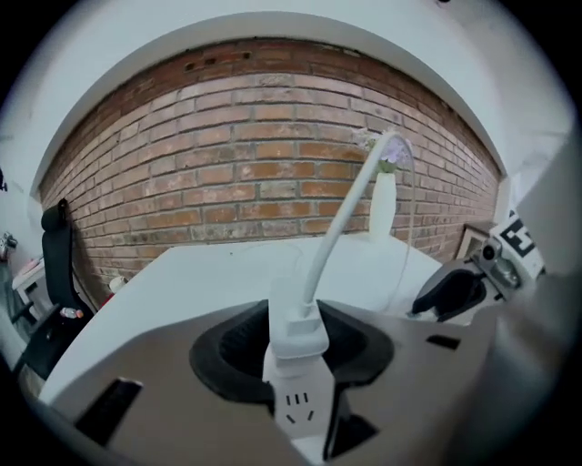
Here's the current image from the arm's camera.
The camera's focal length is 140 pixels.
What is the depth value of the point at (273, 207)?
around 41.6 centimeters

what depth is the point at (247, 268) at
around 30.3 centimeters

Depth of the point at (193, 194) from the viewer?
around 37.0 centimeters

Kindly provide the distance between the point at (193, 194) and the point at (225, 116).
around 25.7 centimeters

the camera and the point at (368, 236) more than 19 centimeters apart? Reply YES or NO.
YES

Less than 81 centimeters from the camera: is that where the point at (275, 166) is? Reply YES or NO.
YES

